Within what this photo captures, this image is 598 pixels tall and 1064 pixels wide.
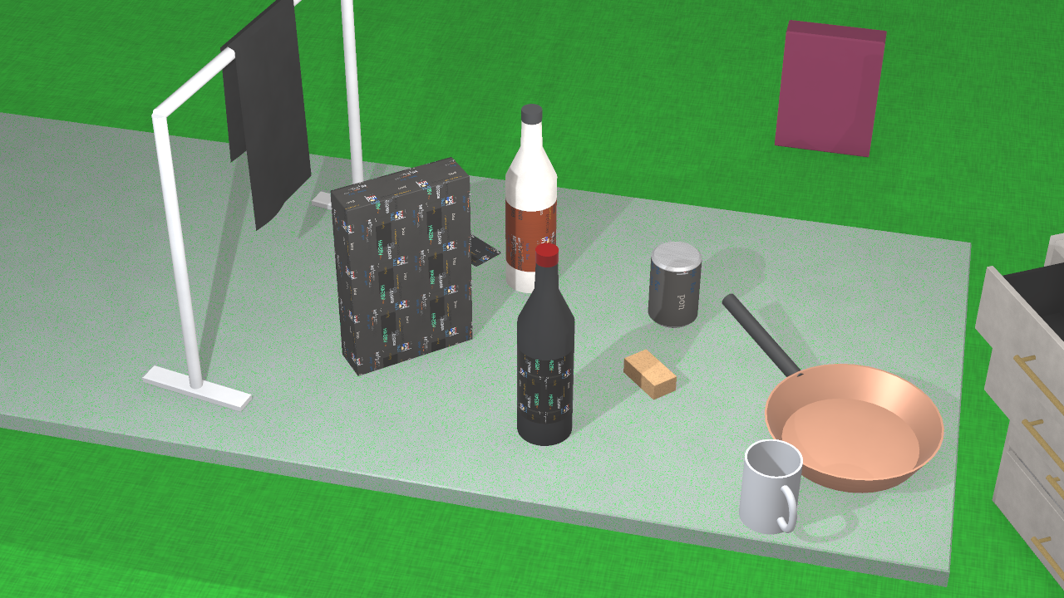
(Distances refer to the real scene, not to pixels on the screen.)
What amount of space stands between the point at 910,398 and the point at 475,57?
2732 mm

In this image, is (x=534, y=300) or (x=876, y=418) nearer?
(x=534, y=300)

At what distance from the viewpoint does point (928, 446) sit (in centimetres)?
240.0

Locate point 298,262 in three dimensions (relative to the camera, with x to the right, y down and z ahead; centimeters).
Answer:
(-36.2, -5.6, 276.3)

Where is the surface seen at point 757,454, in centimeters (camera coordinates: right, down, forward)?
(29.1, 20.1, 230.0)

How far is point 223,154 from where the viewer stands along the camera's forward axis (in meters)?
3.01

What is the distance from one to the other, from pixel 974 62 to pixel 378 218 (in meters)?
3.00

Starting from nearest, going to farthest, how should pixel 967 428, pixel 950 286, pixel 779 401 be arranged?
pixel 779 401 → pixel 950 286 → pixel 967 428

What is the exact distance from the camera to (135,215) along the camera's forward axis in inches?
112.73

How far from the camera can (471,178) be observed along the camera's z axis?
9.701 feet

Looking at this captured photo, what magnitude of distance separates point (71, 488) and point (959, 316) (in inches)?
72.60

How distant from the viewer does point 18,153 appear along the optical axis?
300.9cm

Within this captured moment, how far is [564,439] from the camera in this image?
7.986ft

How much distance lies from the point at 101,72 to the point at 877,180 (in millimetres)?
2118

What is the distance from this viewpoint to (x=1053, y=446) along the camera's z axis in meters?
3.13

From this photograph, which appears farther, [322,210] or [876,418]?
[322,210]

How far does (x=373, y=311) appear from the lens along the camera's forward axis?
2.49 m

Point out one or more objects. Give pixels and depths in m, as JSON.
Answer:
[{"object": "pan", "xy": [847, 419], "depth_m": 2.469}, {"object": "bottle", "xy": [529, 203], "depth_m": 2.605}]
